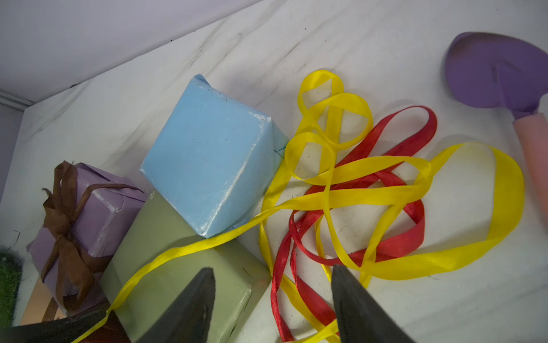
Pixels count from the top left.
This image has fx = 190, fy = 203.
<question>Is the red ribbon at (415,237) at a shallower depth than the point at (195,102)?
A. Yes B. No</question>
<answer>A. Yes</answer>
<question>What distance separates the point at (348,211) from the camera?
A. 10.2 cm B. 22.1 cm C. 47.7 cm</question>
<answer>B. 22.1 cm</answer>
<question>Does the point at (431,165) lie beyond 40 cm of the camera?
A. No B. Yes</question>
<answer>A. No</answer>
